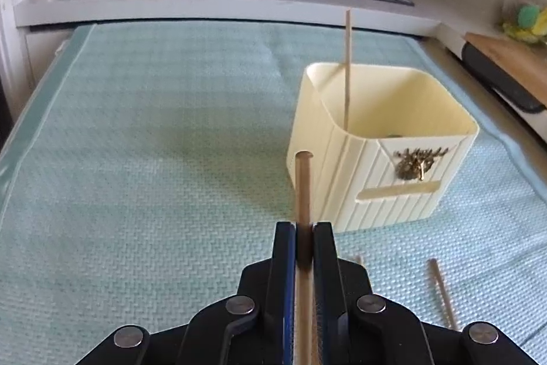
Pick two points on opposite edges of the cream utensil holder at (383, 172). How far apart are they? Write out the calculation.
Physical span ≈ 18.0 cm
Edges: (376, 226), (388, 66)
Span in the image = √((388 − 376)² + (226 − 66)²) = 160 px
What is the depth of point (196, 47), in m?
0.626
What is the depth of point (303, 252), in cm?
12.1
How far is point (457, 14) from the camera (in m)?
0.960
